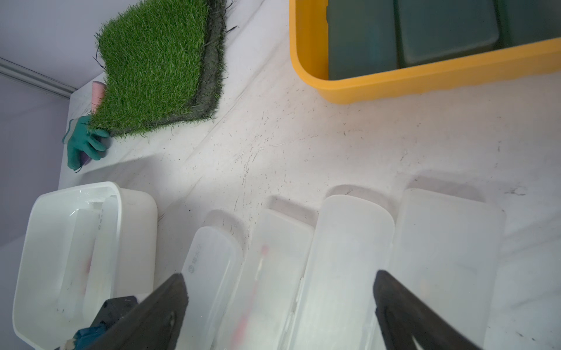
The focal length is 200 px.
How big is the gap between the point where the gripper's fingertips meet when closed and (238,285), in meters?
0.203

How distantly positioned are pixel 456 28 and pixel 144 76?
1.625ft

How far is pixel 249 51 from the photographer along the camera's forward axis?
0.323 metres

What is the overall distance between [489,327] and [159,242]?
425 mm

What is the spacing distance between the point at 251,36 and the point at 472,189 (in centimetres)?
34.8

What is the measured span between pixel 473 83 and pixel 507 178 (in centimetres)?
8.6

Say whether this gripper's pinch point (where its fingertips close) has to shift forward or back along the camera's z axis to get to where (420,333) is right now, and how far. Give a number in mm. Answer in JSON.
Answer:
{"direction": "back", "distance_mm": 30}

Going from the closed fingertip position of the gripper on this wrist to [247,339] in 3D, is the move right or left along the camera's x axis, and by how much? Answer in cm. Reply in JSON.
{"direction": "left", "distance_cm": 3.8}

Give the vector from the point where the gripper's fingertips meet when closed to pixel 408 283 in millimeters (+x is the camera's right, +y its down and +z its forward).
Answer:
(121, 47, 86)

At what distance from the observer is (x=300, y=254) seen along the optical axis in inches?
9.37

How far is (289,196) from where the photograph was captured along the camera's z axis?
25.5cm

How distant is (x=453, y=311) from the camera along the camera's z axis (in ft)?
0.536

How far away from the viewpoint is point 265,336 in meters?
0.241

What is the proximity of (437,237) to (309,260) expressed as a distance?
127 millimetres

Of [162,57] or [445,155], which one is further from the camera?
[162,57]

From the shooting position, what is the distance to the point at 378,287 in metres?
0.092

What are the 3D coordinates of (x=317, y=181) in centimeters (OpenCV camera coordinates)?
(5.0, 1.2, 24.3)

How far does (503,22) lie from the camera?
0.536 feet

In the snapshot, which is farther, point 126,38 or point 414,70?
point 126,38

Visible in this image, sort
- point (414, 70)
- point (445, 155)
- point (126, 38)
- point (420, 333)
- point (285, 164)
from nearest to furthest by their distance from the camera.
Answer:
point (420, 333)
point (414, 70)
point (445, 155)
point (285, 164)
point (126, 38)

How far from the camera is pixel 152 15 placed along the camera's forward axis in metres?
0.388

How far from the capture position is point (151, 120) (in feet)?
1.242

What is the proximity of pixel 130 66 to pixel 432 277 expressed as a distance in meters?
0.607

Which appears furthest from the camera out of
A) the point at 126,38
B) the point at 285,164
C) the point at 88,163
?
the point at 88,163

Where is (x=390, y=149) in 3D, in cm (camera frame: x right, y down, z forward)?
(12.4, -2.2, 21.4)

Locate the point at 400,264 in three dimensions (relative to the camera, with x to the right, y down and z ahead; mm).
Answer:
(118, 83, 187)

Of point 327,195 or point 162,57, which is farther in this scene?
point 162,57
